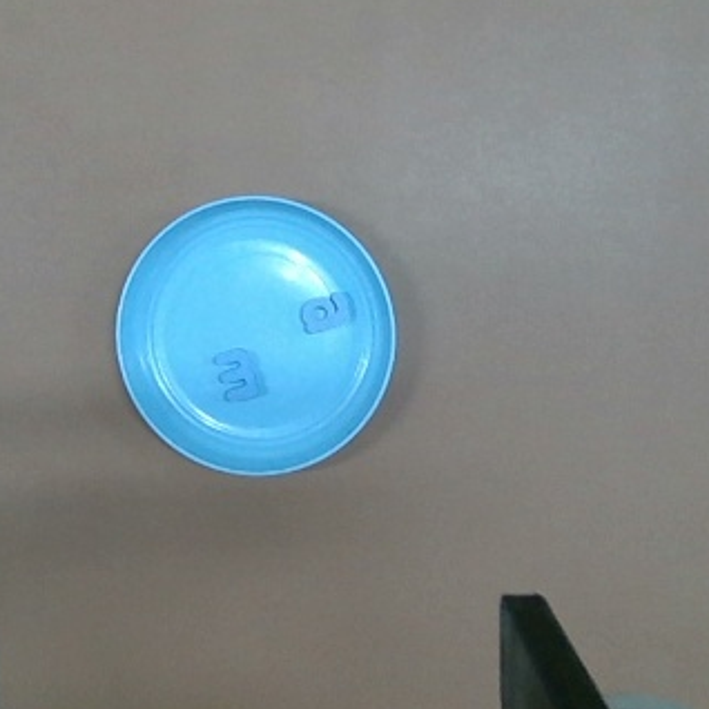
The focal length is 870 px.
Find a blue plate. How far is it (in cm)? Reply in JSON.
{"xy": [253, 313], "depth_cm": 62.3}
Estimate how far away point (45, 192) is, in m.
0.638
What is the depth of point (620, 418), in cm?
61.1
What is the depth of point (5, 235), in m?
0.642
